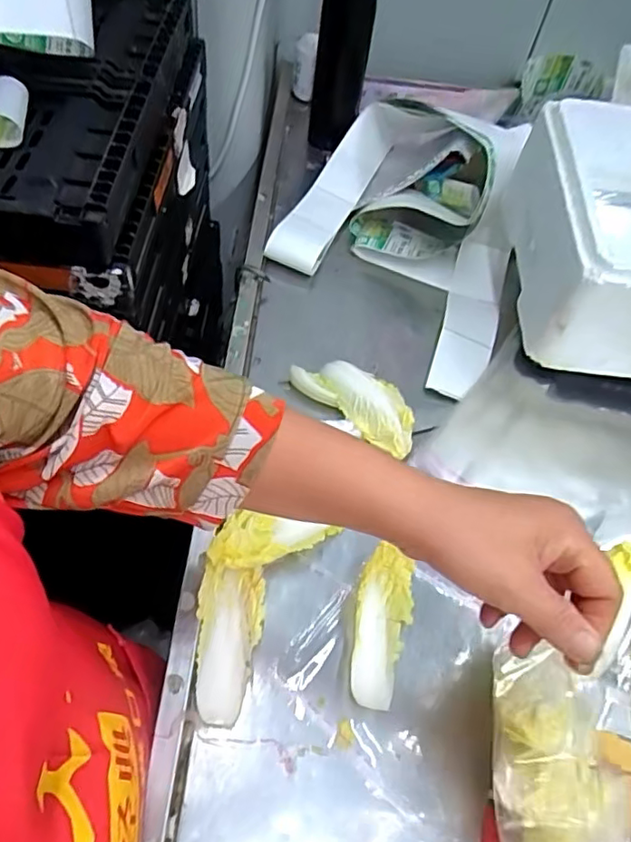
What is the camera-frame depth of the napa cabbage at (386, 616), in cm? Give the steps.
Edge pixels: (389, 544), (370, 711)
Actual size across the line of sight ≈ 13.5 cm
Apparent size = √((389 - 370)² + (711 - 544)²) = 168 px
Focal length ≈ 580 px
Depth = focal length × actual size / apparent size = 580 × 13.5 / 168 = 46.6 cm
